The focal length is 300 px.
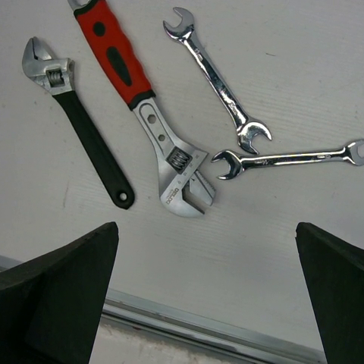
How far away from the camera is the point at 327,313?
106 mm

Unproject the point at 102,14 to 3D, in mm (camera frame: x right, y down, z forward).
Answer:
(-73, -156, 283)

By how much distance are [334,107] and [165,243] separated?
0.691 ft

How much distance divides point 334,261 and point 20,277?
0.098 metres

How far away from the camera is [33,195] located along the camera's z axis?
33.1 cm

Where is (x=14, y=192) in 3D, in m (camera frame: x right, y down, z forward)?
(-0.179, 0.012, 0.335)

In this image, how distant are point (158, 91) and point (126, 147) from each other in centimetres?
6.4

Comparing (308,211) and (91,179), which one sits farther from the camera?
(91,179)

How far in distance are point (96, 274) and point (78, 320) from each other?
0.020 metres

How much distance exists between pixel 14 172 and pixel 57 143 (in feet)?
0.192

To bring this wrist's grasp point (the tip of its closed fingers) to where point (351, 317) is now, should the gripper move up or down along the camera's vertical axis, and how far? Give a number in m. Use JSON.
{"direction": "down", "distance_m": 0.018}

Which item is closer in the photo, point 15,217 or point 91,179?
point 91,179

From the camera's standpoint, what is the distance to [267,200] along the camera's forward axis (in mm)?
283

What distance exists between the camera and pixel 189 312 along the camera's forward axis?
1.023ft

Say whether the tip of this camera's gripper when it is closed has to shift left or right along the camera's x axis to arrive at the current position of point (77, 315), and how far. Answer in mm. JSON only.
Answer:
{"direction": "left", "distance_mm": 48}

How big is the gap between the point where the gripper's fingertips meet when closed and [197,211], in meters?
0.138

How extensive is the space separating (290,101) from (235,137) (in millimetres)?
61

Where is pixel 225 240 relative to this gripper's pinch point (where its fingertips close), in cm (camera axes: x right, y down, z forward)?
(3.2, 3.4, 14.7)

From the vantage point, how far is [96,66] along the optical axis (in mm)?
303

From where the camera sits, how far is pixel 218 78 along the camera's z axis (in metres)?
0.280

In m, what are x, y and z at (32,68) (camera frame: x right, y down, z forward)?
(-0.146, -0.111, 0.305)

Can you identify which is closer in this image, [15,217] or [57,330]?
[57,330]

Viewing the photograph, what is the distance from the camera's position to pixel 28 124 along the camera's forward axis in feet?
1.060

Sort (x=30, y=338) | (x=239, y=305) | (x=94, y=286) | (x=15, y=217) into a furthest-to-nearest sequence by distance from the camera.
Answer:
(x=15, y=217), (x=239, y=305), (x=94, y=286), (x=30, y=338)

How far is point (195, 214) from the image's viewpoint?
28.8 cm

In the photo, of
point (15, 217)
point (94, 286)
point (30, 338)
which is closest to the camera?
point (30, 338)

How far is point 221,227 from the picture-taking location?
295 mm
